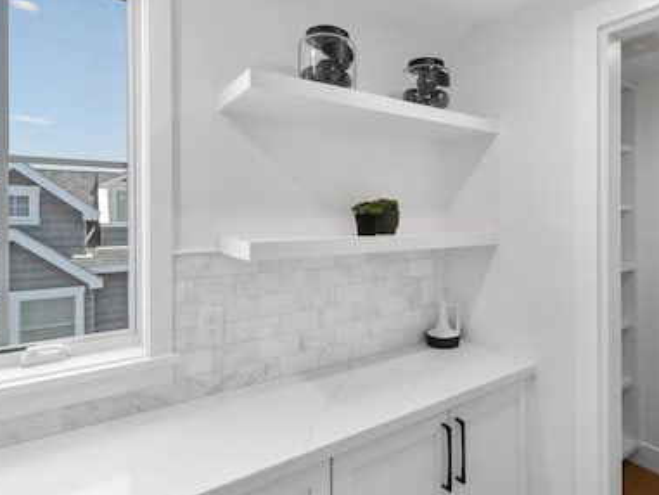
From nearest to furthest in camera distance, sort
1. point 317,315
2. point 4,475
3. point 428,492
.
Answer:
1. point 4,475
2. point 428,492
3. point 317,315

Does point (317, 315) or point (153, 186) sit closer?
point (153, 186)

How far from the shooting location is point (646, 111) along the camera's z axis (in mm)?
2337

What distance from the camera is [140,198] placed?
1540 millimetres

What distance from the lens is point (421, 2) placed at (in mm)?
1689

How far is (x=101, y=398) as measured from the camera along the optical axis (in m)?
1.44

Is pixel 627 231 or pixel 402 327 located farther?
pixel 627 231

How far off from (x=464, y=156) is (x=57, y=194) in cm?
154

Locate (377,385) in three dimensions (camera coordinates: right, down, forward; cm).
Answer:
(18, 48, 161)

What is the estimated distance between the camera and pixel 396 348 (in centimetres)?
200

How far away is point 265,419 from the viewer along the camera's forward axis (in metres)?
1.40

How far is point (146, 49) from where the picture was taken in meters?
1.45

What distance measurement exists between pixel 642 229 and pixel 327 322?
76.8 inches

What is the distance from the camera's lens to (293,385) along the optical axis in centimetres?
165

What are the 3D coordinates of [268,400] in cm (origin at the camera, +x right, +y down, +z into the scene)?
(-18, 49, 153)

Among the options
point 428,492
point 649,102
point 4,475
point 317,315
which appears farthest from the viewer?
point 649,102

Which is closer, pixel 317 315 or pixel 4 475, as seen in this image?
pixel 4 475

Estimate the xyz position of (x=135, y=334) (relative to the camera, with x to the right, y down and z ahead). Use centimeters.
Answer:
(-62, 28, 159)

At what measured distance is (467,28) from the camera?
188cm

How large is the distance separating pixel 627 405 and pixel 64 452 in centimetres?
273

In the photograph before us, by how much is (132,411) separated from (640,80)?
2917 mm

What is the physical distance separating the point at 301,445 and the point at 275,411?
25 cm

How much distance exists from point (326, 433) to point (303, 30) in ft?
4.65
